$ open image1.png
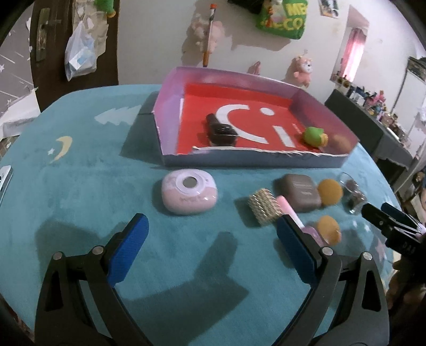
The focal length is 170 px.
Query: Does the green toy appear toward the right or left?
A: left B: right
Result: B
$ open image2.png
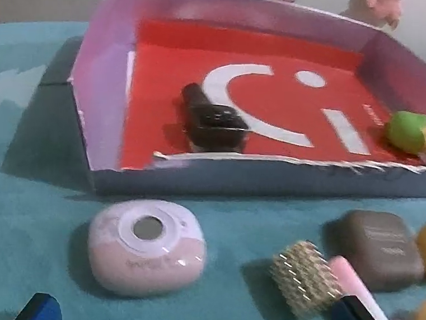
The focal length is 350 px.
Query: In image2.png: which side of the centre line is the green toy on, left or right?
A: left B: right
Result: B
